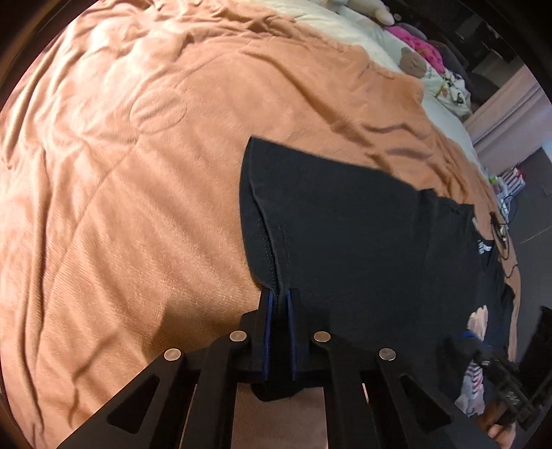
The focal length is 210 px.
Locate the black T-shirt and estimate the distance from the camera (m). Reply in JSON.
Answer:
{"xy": [345, 224], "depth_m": 0.160}

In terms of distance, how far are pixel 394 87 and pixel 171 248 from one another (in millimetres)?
504

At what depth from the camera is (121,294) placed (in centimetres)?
9.7

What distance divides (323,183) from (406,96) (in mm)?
373

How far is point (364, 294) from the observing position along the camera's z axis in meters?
0.143

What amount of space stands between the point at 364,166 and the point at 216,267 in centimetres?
17.7

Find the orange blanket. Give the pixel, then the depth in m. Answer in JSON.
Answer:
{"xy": [120, 172], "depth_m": 0.120}

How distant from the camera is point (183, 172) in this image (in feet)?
0.450

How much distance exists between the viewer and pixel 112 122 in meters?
0.123

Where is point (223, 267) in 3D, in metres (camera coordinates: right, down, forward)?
(-0.033, 0.017, 0.126)

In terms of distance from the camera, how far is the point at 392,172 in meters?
0.210

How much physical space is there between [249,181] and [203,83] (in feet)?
0.408

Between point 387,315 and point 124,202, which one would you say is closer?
point 124,202

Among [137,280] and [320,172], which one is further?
[320,172]

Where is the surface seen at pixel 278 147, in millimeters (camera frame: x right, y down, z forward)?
(1, -78, 168)

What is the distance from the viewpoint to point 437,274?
176mm

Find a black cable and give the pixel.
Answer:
(501,231)

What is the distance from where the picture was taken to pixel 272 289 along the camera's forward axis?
0.409 ft

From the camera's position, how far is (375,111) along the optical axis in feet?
0.774
